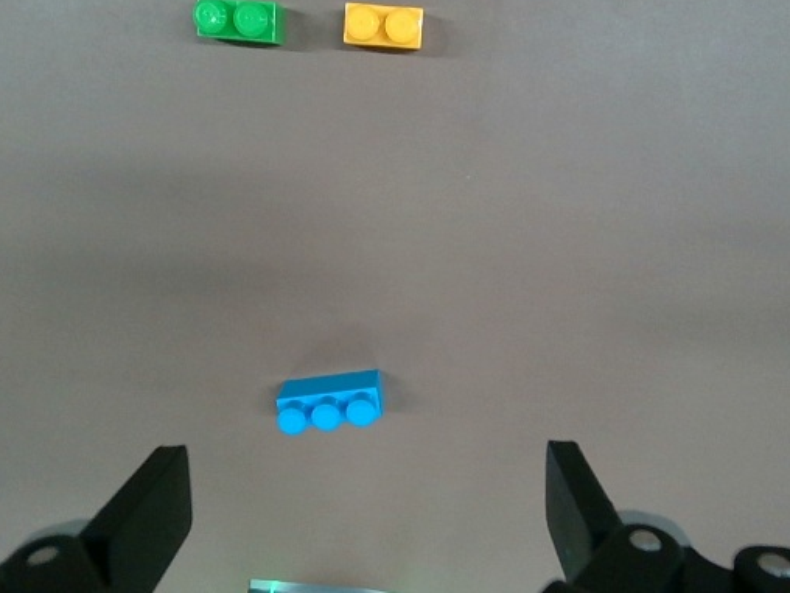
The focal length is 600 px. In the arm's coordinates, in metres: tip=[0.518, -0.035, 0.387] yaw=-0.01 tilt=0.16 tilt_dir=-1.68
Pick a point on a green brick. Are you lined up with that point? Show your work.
Green brick: at (240, 19)
Going straight down, the gripper lands at: (404, 189)
Gap right in the image ≈ -0.122 m
Gap up in the image ≈ 0.145 m
Image right, in the arm's axes = (cos(yaw), sin(yaw)) = (cos(-0.01), sin(-0.01)) = (1.000, -0.010)
Image up, in the arm's axes = (-sin(yaw), cos(yaw)) = (0.010, 1.000)
Move = gap right × image right + gap up × image up = -0.122 × (1.000, -0.010) + 0.145 × (0.010, 1.000) = (-0.121, 0.146) m
Goal = tip + move = (0.518, -0.035) + (-0.121, 0.146) = (0.397, 0.111) m
Distance to move = √((-0.121)² + 0.146²) = 0.190 m
Lined up (within 0.02 m)? 0.190 ≥ 0.02, so no
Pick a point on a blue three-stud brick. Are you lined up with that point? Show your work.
Blue three-stud brick: at (328, 402)
Going straight down, the gripper lands at: (404, 189)
Gap right in the image ≈ -0.071 m
Gap up in the image ≈ -0.186 m
Image right, in the arm's axes = (cos(yaw), sin(yaw)) = (cos(-0.01), sin(-0.01)) = (1.000, -0.010)
Image up, in the arm's axes = (-sin(yaw), cos(yaw)) = (0.010, 1.000)
Move = gap right × image right + gap up × image up = -0.071 × (1.000, -0.010) + (-0.186) × (0.010, 1.000) = (-0.073, -0.185) m
Goal = tip + move = (0.518, -0.035) + (-0.073, -0.185) = (0.445, -0.220) m
Distance to move = √((-0.073)² + (-0.185)²) = 0.199 m
Lined up (within 0.02 m)? 0.199 ≥ 0.02, so no
